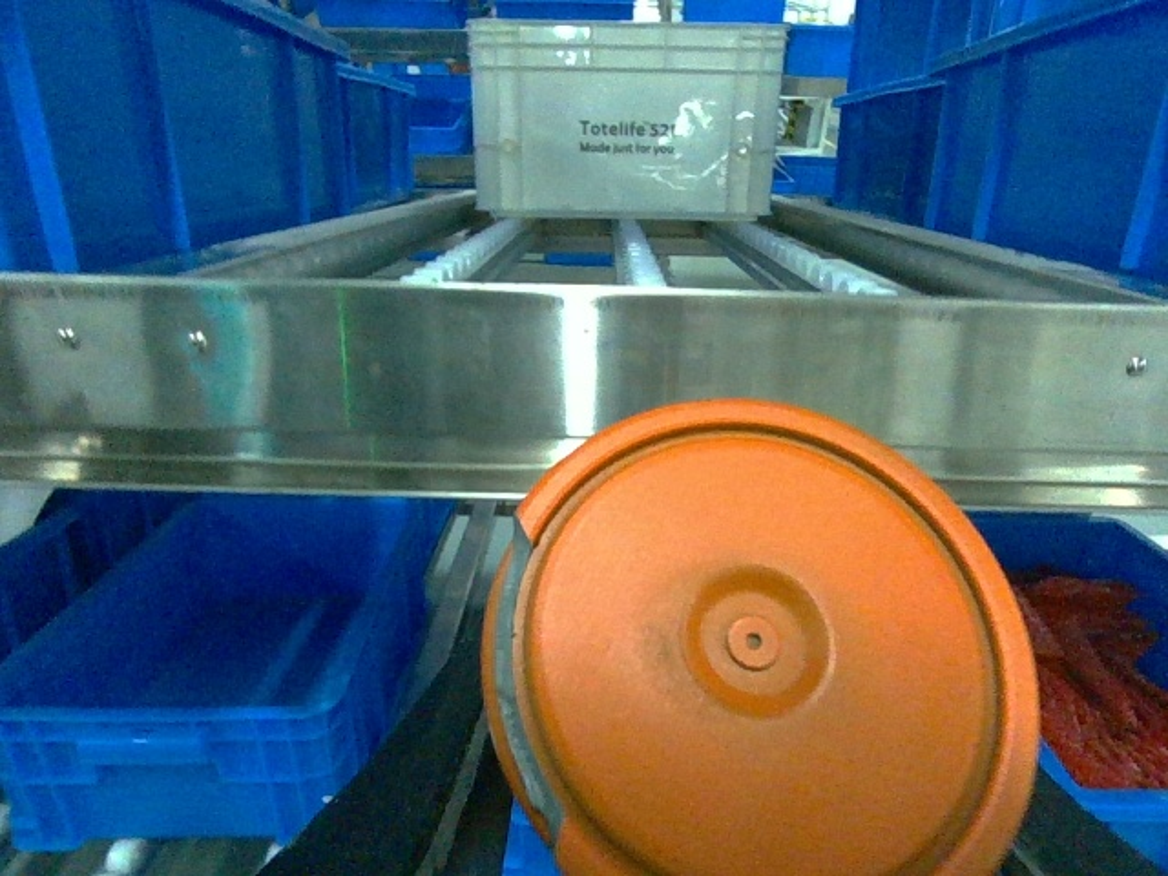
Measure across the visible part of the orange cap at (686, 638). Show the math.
Actual span ≈ 4.8 cm
Opposite edges: (484, 638), (1026, 638)
Apparent span = 1026 − 484 = 542 px
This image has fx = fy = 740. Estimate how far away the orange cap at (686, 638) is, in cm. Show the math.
Distance from the camera = focal length × actual span ÷ apparent span = 740 × 4.8 ÷ 542 = 6.6 cm
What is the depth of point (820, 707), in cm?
6.4
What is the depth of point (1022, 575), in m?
0.967
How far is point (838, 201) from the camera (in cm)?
114.6
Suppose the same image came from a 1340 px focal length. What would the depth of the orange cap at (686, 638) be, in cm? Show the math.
Distance from the camera = focal length × actual span ÷ apparent span = 1340 × 4.8 ÷ 542 = 11.9 cm
